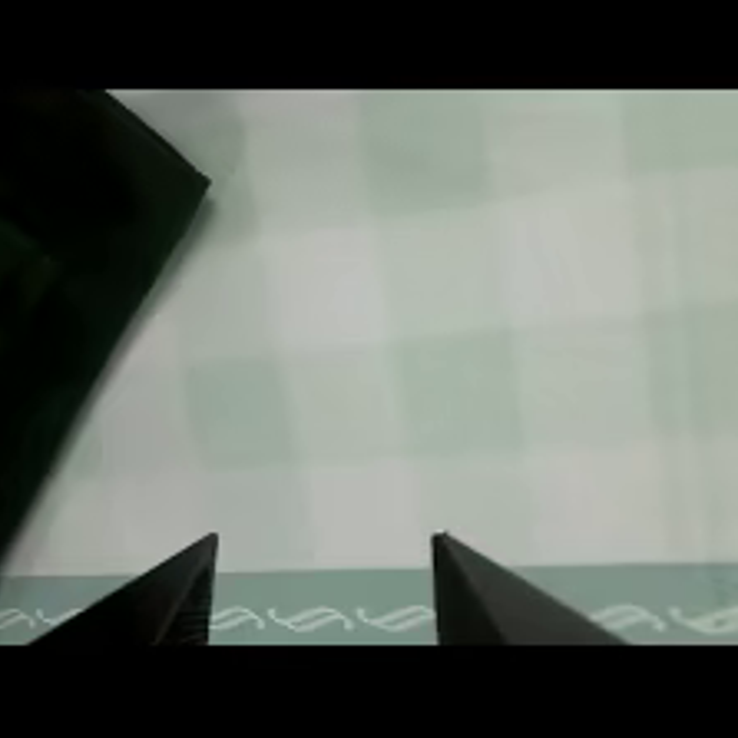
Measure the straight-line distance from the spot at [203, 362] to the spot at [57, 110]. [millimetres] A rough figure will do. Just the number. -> 106
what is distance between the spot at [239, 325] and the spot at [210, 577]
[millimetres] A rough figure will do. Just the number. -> 124
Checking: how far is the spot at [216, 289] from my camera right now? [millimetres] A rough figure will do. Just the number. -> 283
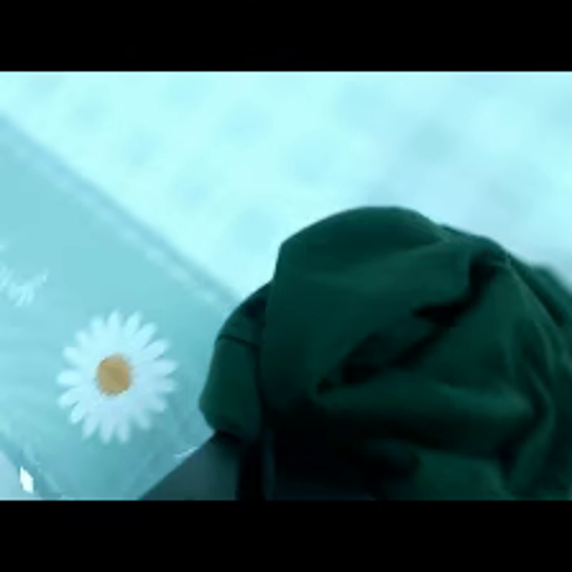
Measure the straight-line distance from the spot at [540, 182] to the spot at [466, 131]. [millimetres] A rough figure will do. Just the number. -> 75
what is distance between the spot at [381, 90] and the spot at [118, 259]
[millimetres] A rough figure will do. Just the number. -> 282
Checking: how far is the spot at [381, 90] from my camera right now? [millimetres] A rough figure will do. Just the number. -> 528
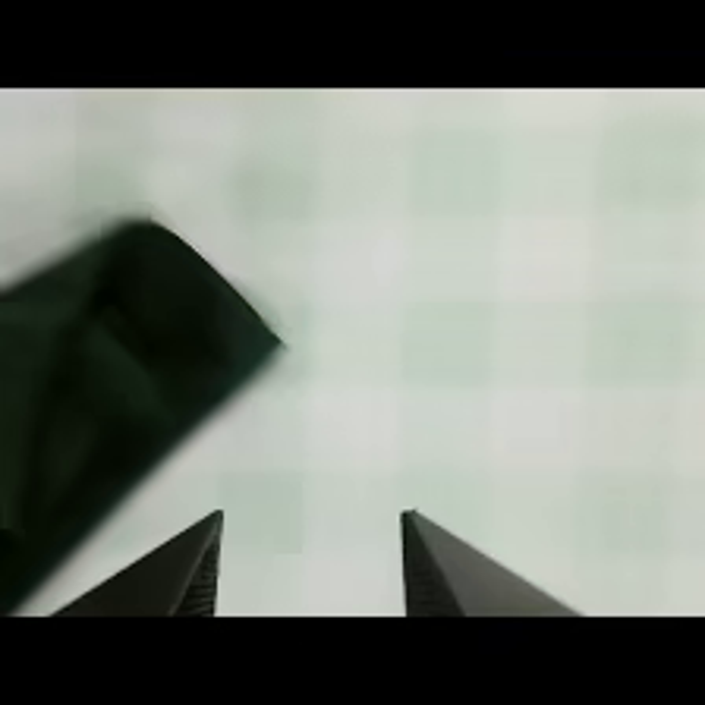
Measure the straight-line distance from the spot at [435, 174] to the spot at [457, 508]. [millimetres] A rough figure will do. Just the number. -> 154
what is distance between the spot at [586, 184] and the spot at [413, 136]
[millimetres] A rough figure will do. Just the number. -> 81
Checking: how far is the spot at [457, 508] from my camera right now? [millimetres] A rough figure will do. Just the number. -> 333
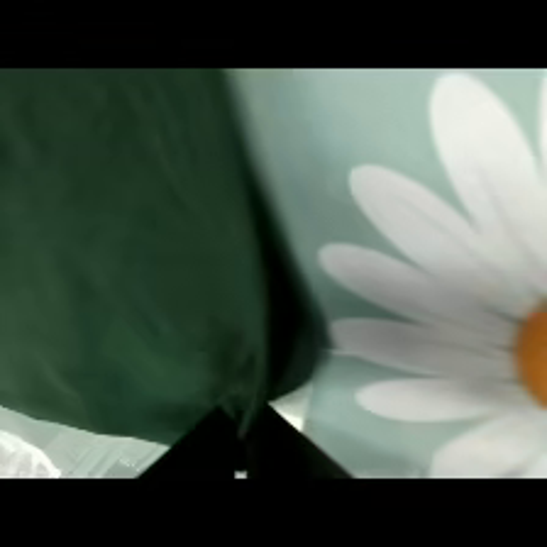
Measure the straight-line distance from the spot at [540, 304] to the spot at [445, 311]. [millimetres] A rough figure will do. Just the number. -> 20
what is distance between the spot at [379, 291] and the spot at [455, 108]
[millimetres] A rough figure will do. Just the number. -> 49
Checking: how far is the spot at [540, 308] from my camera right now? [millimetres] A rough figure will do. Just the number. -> 123
